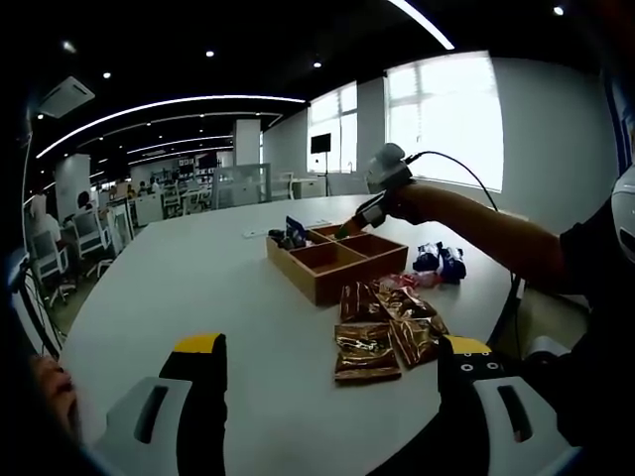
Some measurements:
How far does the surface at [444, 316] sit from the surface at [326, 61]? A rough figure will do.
13 ft

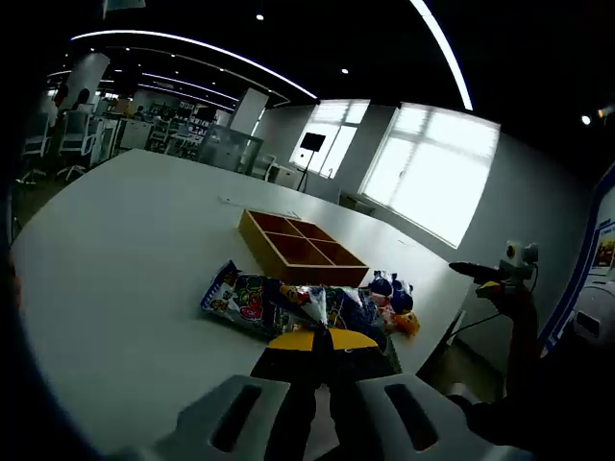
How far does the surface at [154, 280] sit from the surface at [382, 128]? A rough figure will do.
11 ft

